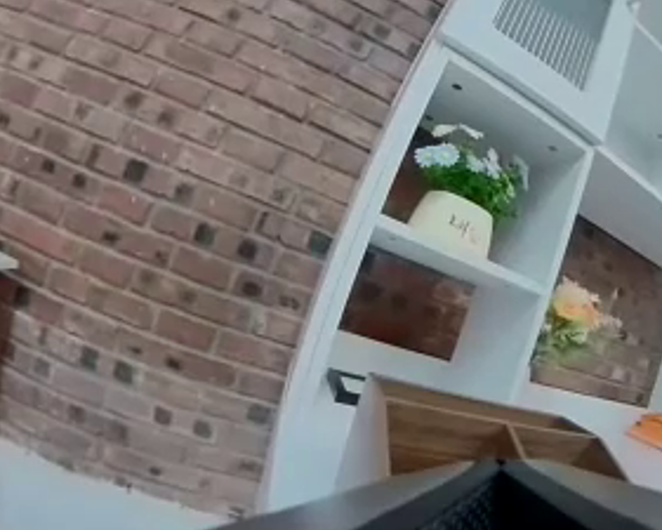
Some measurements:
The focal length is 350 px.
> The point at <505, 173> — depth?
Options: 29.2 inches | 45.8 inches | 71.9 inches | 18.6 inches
18.6 inches
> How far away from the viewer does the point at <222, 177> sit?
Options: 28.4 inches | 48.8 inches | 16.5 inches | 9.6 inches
28.4 inches
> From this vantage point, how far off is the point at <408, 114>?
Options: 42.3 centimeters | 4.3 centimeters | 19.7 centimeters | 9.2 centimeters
42.3 centimeters
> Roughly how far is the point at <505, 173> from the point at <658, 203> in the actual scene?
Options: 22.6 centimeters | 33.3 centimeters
33.3 centimeters
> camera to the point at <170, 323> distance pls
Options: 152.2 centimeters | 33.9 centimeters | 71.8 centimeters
71.8 centimeters
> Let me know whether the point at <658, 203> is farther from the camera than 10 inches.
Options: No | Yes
Yes
